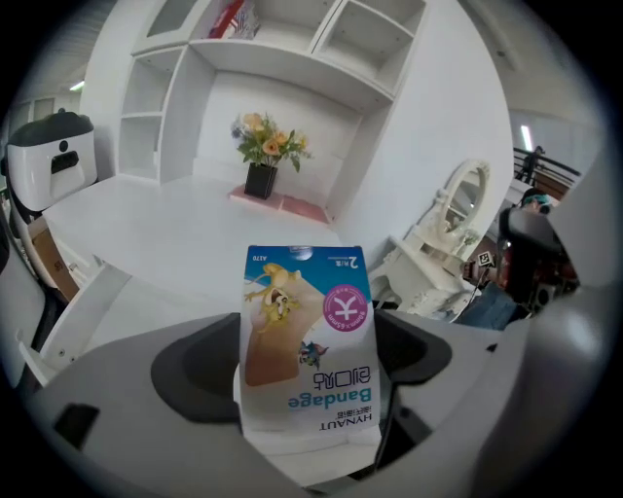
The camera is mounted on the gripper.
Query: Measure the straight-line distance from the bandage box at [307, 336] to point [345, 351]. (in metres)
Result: Estimated: 0.026 metres.
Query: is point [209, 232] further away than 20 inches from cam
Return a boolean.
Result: false
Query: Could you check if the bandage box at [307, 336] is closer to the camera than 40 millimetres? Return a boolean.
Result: false
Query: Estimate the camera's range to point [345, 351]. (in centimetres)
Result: It's 7.9 centimetres away.
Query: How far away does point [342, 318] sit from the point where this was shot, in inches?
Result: Looks like 3.5 inches.
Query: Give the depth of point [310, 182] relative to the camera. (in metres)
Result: I'd say 0.666 metres.
